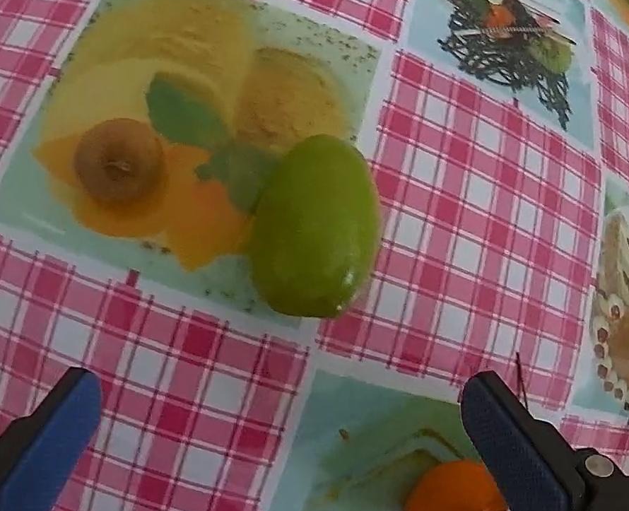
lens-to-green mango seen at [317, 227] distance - 11.1 centimetres
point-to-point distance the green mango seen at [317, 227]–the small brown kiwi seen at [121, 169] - 5.6 centimetres
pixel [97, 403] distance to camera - 9.6 centimetres
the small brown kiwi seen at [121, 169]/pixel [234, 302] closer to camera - the small brown kiwi seen at [121, 169]
